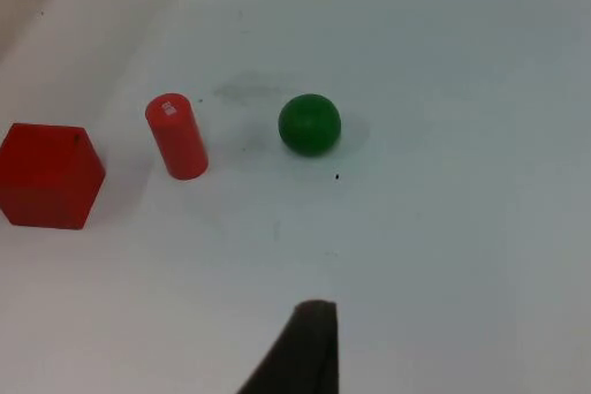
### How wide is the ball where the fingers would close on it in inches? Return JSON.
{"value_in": 1.8}

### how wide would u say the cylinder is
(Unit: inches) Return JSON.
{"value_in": 1.1}

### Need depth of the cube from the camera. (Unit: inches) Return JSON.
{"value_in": 17.4}

